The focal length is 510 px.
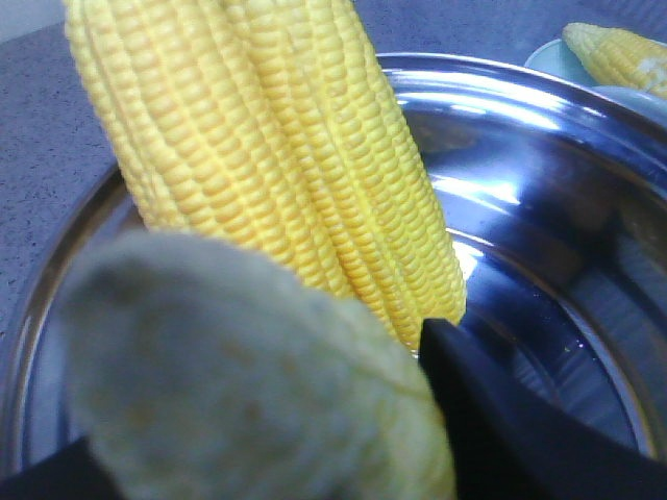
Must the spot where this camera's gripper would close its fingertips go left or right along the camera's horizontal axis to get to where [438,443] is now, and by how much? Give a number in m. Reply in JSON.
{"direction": "right", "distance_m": 0.019}

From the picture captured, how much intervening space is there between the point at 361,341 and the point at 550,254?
0.617 feet

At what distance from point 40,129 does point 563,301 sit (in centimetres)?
35.3

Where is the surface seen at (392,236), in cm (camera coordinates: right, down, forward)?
(2.4, 0.3, 17.8)

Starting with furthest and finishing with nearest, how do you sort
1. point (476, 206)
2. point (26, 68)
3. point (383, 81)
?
1. point (26, 68)
2. point (476, 206)
3. point (383, 81)

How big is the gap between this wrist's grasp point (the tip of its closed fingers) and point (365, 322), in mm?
45

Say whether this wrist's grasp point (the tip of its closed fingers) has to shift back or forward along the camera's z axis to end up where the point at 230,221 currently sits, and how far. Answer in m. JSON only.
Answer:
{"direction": "forward", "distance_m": 0.021}

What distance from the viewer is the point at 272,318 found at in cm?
6.2

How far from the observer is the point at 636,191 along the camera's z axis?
196mm

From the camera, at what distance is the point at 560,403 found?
0.22 metres

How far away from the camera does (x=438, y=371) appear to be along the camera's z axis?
3.79 inches

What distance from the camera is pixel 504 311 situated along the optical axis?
248mm

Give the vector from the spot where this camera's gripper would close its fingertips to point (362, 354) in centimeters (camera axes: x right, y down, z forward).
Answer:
(0.5, -1.2, -4.8)

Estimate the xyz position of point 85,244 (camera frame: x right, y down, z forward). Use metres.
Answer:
(-0.069, 0.005, 0.154)

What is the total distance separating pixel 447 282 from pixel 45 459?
0.499 feet

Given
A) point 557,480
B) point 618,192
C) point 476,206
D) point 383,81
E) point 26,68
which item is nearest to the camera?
point 557,480

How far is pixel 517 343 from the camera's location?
0.24 meters

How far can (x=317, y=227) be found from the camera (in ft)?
0.53

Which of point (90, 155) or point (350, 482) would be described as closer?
point (350, 482)

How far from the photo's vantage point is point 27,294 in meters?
0.14

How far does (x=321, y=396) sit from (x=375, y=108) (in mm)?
121

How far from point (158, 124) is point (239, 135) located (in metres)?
0.02

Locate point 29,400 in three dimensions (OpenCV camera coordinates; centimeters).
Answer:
(-6.6, 3.9, 11.8)

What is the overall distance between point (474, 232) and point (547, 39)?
325mm

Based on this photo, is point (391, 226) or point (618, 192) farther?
point (618, 192)

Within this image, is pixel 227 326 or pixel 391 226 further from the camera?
pixel 391 226

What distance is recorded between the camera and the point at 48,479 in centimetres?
6.3
